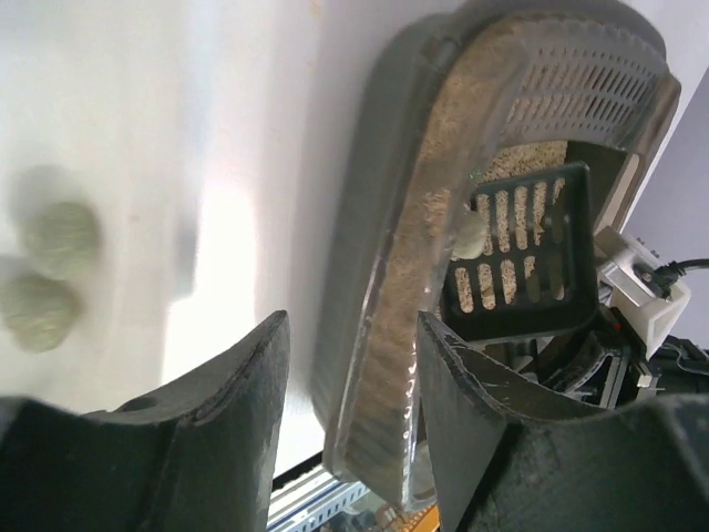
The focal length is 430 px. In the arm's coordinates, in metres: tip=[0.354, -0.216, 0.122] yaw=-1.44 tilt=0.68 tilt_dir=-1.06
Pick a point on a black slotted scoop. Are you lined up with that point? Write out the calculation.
Black slotted scoop: at (530, 287)
Spot straight below the gripper: (227, 203)
Offset right in the picture ≈ 0.157 m
Offset up in the picture ≈ -0.077 m
Picture right, in the arm's axes = (cos(yaw), sin(yaw)) = (cos(-1.44), sin(-1.44)) = (0.130, -0.991)
Picture up, in the arm's axes = (-sin(yaw), cos(yaw)) = (0.991, 0.130)
Move = offset right · picture right + offset up · picture up = 0.157 · (0.130, -0.991) + (-0.077) · (0.991, 0.130) = (-0.056, -0.166) m
Target = tip + move = (0.354, -0.216) + (-0.056, -0.166) = (0.298, -0.382) m
Length of the move = √((-0.056)² + (-0.166)²) = 0.175 m
Lined up (within 0.02 m)? 0.175 ≥ 0.02, so no
